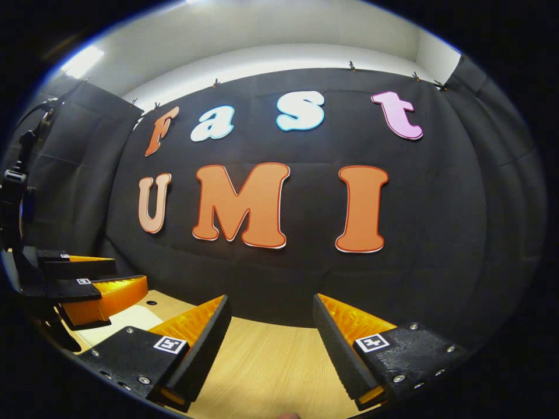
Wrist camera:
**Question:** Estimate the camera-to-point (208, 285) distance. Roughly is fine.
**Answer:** approx. 62 cm

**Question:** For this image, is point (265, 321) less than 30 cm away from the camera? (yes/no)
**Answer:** no

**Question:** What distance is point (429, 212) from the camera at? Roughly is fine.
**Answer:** approx. 47 cm

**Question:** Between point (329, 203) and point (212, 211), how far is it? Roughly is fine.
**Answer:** approx. 38 cm

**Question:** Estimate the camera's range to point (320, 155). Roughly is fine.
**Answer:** approx. 56 cm

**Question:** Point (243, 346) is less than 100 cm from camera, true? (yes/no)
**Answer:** yes

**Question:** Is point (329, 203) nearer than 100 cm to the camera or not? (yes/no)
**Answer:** yes

